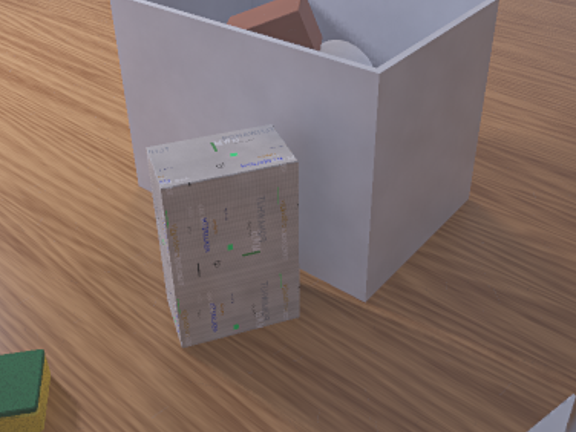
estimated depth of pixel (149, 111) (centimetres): 69
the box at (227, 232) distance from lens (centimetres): 52
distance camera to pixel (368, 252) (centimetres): 58
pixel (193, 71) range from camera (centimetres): 61
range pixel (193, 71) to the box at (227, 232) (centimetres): 17
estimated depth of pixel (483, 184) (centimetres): 76
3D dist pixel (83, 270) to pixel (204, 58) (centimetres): 23
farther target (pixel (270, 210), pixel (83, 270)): pixel (83, 270)
